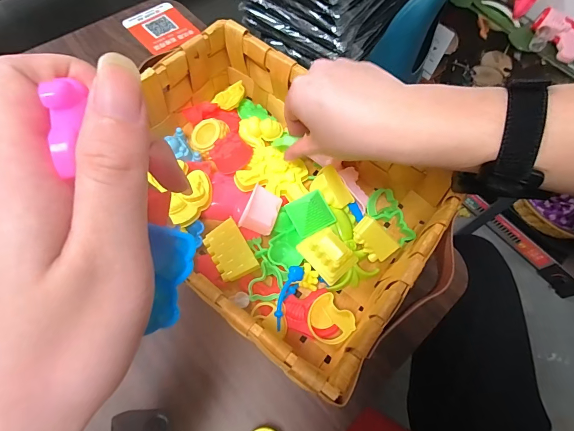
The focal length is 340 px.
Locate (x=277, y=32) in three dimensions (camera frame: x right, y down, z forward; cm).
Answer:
(-2.4, -47.0, 88.4)

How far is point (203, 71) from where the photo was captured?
0.397 m

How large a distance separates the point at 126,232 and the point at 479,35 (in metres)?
1.277

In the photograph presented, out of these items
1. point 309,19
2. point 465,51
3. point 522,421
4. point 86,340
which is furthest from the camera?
point 465,51

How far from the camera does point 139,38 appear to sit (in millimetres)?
495

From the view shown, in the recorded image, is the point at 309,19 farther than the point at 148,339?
Yes

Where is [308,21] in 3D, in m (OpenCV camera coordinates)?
(0.050, -0.455, 0.805)

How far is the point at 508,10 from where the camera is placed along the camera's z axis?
40.40 inches

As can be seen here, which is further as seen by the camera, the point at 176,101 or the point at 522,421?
the point at 522,421

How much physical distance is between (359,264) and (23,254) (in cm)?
31.0

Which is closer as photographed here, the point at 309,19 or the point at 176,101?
the point at 176,101

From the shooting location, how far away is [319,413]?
12.13 inches

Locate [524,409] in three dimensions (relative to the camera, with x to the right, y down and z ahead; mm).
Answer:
(325, 266, 471)

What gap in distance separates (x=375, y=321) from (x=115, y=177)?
0.210 m

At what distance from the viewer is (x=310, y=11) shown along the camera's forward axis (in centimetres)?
77.8

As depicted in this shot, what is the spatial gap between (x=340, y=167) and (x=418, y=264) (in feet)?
0.521

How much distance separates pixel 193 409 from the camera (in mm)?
305

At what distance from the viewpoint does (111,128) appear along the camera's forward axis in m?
0.106

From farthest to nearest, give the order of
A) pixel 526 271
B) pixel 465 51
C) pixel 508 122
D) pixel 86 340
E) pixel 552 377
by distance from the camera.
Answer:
pixel 465 51
pixel 526 271
pixel 552 377
pixel 508 122
pixel 86 340

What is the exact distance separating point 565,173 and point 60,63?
0.266m

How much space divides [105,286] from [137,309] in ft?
0.046

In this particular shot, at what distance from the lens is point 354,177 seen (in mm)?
394

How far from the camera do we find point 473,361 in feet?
1.694
